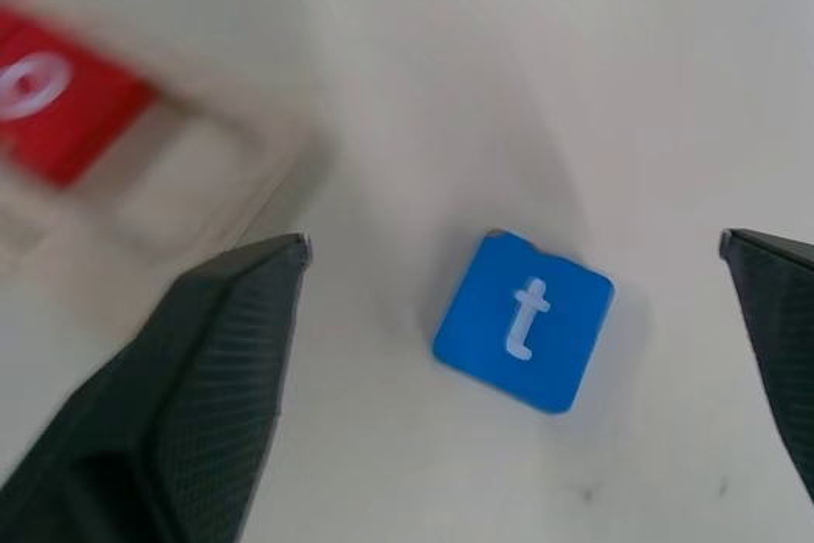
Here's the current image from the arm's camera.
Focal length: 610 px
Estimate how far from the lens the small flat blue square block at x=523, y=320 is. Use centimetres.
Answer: 13.4 centimetres.
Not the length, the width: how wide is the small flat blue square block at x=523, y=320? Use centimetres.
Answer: 3.2 centimetres.
